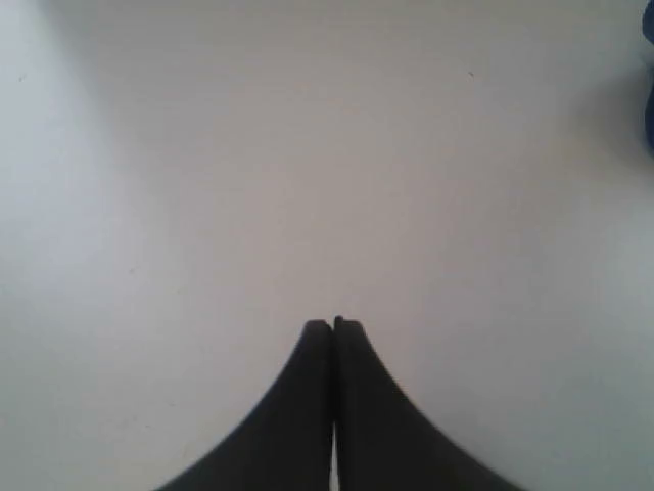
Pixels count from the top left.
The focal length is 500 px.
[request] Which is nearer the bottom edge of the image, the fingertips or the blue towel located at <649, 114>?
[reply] The fingertips.
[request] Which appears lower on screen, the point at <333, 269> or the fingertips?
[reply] The fingertips.
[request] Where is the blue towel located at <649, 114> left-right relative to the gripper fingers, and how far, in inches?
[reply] right: 8.3
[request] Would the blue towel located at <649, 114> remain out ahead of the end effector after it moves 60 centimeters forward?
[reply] No.
